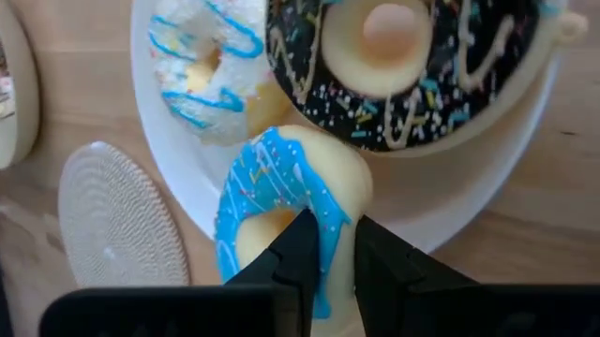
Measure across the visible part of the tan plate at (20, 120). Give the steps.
True size ≈ 13.7 cm
Edge pixels: (19, 25), (19, 160)
Apparent size = 160 - 25 = 135 px
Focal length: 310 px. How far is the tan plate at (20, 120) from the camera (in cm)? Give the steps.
Depth = focal length × true size / apparent size = 310 × 13.7 / 135 = 31.5 cm
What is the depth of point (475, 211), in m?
0.118
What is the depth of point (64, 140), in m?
0.299
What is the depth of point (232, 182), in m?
0.119
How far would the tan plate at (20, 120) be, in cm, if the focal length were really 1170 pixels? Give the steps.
Depth = focal length × true size / apparent size = 1170 × 13.7 / 135 = 118.7 cm
